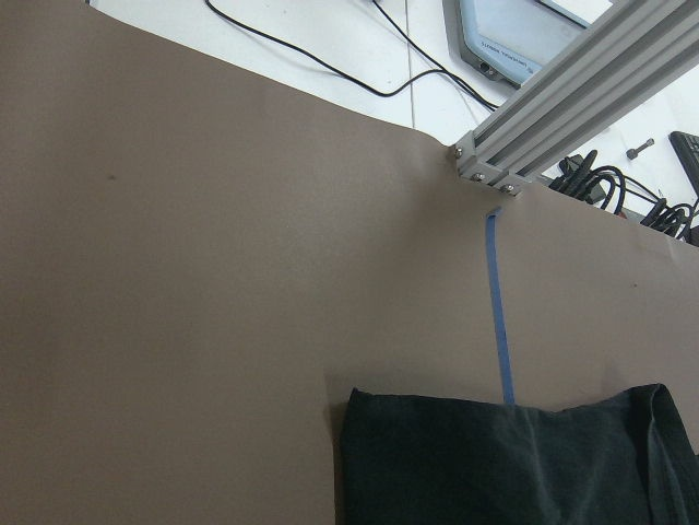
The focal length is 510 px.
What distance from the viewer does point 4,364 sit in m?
0.23

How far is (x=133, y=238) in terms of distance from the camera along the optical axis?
27.5cm

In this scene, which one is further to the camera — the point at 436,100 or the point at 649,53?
the point at 436,100

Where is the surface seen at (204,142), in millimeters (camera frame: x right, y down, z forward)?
(-92, -78, 321)

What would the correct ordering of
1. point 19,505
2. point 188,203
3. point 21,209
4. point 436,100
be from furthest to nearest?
1. point 436,100
2. point 188,203
3. point 21,209
4. point 19,505

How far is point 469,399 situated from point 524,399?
54mm

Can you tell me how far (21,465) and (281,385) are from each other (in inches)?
4.83

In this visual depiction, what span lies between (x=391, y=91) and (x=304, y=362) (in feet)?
1.36

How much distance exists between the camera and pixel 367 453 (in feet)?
0.94

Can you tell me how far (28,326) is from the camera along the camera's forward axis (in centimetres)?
23.5

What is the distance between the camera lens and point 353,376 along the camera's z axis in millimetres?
304

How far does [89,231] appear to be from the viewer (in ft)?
0.87

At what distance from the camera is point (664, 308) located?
498 mm

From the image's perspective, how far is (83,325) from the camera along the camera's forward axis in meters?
0.25

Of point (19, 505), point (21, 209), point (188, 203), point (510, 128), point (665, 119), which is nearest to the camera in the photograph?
point (19, 505)

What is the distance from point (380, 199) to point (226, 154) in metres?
0.11

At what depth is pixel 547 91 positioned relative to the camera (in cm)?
34.7

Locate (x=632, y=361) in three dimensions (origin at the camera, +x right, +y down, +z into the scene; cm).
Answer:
(24.5, 8.3, 44.0)

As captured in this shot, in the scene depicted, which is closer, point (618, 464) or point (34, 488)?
point (34, 488)

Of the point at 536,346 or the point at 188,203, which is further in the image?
the point at 536,346

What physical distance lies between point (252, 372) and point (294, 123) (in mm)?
183

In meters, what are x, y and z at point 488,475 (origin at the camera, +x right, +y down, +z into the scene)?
(0.085, 0.128, 0.310)

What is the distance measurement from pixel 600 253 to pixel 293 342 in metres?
0.33
